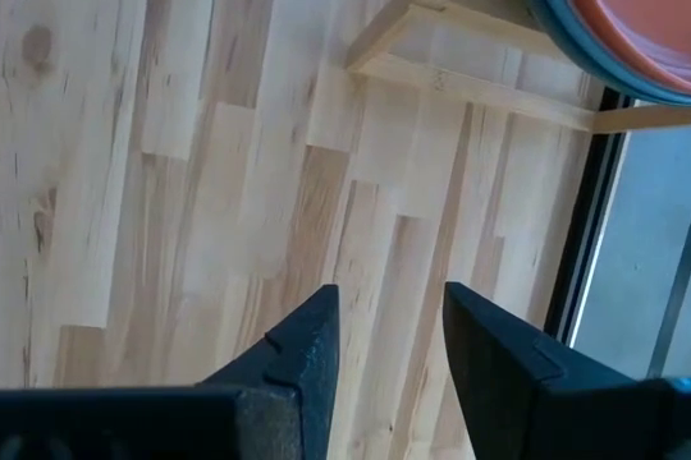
the blue plate at pixel (586, 51) position wrt fingertips (cm; positive means left and down and forward)	-8.2, -6.5, +8.3
